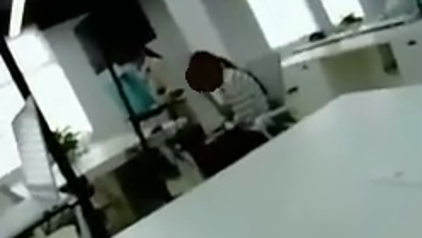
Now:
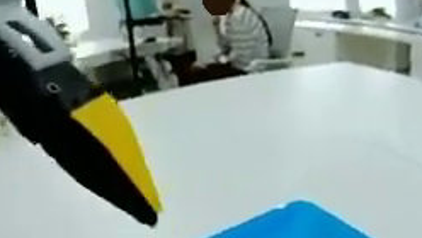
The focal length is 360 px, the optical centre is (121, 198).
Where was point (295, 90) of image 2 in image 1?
[308, 147]
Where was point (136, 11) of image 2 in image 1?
[137, 106]
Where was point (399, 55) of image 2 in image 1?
[383, 58]
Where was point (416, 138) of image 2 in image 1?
out of view
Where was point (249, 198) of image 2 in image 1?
out of view
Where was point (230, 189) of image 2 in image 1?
out of view
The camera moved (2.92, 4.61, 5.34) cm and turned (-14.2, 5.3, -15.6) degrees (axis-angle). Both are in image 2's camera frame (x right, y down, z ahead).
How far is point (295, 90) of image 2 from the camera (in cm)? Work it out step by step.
Same point in image 1: (308, 147)
Lens distortion: too large to triangulate
Estimated depth ~ 66.3 cm
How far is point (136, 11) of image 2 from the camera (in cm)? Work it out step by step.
Same point in image 1: (137, 106)
Lens distortion: too large to triangulate
Estimated depth ~ 168.7 cm
